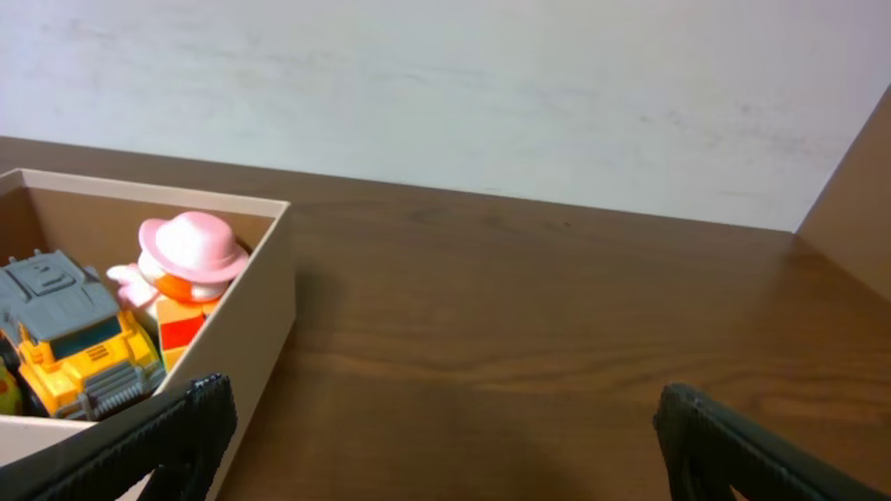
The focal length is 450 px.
* **distance, fingertips to the truck @ column 68, row 347:** 9.4 in
* **the container @ column 266, row 301 z-depth:** 10.9 in
* **gripper lateral delta to the container @ column 266, row 301:** 4.3 in to the left
